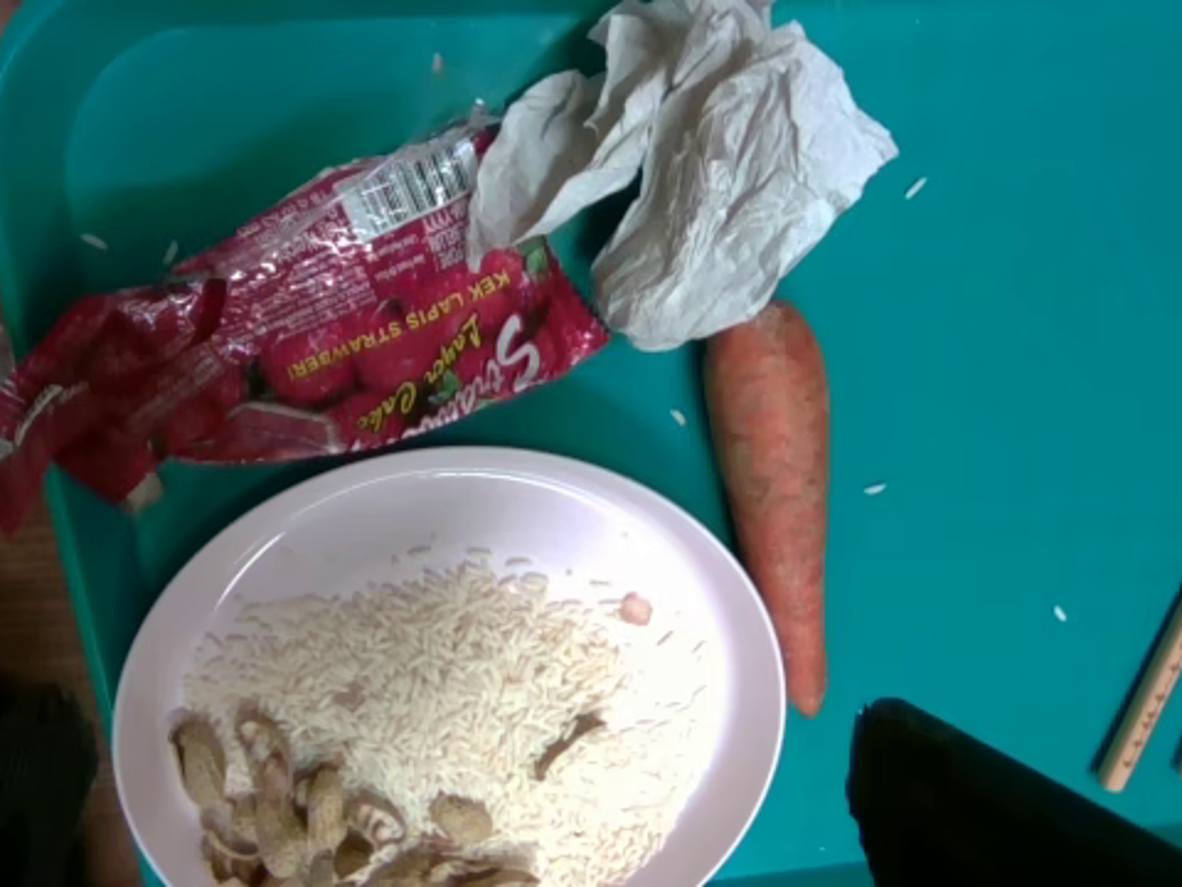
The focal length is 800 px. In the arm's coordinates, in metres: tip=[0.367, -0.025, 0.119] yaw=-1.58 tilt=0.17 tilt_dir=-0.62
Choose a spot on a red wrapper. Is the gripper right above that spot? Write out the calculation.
Red wrapper: at (318, 341)
Where the gripper would land: (427, 459)
Error right in the image: about -0.024 m
Error up in the image: about 0.028 m
Image right, in the arm's axes = (cos(yaw), sin(yaw)) = (cos(-1.58), sin(-1.58)) = (-0.009, -1.000)
Image up, in the arm's axes = (-sin(yaw), cos(yaw)) = (1.000, -0.009)
Move = error right * image right + error up * image up = -0.024 * (-0.009, -1.000) + 0.028 * (1.000, -0.009) = (0.028, 0.024) m
New position = tip + move = (0.367, -0.025) + (0.028, 0.024) = (0.395, -0.001) m
Distance to move = sqrt(0.028^2 + 0.024^2) = 0.037 m
Lined up (within 0.02 m)? 0.037 >= 0.02, so no
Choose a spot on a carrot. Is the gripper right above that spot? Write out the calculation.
Carrot: at (769, 410)
Where the gripper would land: (427, 459)
Error right in the image: about 0.083 m
Error up in the image: about 0.011 m
Image right, in the arm's axes = (cos(yaw), sin(yaw)) = (cos(-1.58), sin(-1.58)) = (-0.009, -1.000)
Image up, in the arm's axes = (-sin(yaw), cos(yaw)) = (1.000, -0.009)
Move = error right * image right + error up * image up = 0.083 * (-0.009, -1.000) + 0.011 * (1.000, -0.009) = (0.010, -0.083) m
New position = tip + move = (0.367, -0.025) + (0.010, -0.083) = (0.377, -0.108) m
Distance to move = sqrt(0.010^2 + (-0.083)^2) = 0.084 m
Lined up (within 0.02 m)? 0.084 >= 0.02, so no
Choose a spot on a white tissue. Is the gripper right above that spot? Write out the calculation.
White tissue: at (720, 109)
Where the gripper would land: (427, 459)
Error right in the image: about 0.050 m
Error up in the image: about 0.074 m
Image right, in the arm's axes = (cos(yaw), sin(yaw)) = (cos(-1.58), sin(-1.58)) = (-0.009, -1.000)
Image up, in the arm's axes = (-sin(yaw), cos(yaw)) = (1.000, -0.009)
Move = error right * image right + error up * image up = 0.050 * (-0.009, -1.000) + 0.074 * (1.000, -0.009) = (0.074, -0.051) m
New position = tip + move = (0.367, -0.025) + (0.074, -0.051) = (0.441, -0.076) m
Distance to move = sqrt(0.074^2 + (-0.051)^2) = 0.090 m
Lined up (within 0.02 m)? 0.090 >= 0.02, so no
